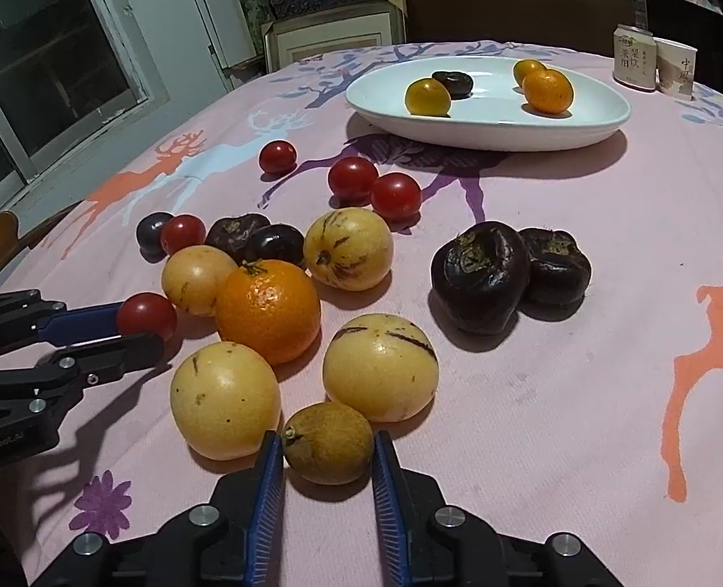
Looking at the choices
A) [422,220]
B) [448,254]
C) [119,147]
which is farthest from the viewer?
[119,147]

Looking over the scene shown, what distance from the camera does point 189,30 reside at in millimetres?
1206

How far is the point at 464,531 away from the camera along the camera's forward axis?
6.7 cm

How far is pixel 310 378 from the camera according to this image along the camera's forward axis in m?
0.16

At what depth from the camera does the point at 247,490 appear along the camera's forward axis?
0.08 m

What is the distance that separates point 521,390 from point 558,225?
11.2 centimetres

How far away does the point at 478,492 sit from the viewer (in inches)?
4.27

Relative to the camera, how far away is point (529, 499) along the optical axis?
0.10 m

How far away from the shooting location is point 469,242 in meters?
0.16

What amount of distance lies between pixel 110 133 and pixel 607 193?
4.797 feet

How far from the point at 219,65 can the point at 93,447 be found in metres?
1.70

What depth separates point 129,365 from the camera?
5.99 inches

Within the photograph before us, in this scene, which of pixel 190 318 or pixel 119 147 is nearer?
pixel 190 318

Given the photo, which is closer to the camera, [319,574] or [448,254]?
[319,574]

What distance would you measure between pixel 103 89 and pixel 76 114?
149 millimetres

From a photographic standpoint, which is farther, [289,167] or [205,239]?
[289,167]

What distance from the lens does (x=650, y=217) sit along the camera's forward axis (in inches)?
7.51

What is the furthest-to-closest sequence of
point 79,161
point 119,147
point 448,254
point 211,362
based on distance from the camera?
point 119,147
point 79,161
point 448,254
point 211,362

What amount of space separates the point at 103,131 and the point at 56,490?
4.621ft

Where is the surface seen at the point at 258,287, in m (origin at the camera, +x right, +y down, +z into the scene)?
(-0.040, -0.003, 0.149)

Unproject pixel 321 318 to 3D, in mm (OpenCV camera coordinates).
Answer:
(-19, 12, 180)

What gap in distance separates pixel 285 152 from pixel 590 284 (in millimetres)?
235

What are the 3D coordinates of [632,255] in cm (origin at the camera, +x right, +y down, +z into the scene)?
(14.4, -2.5, 17.1)
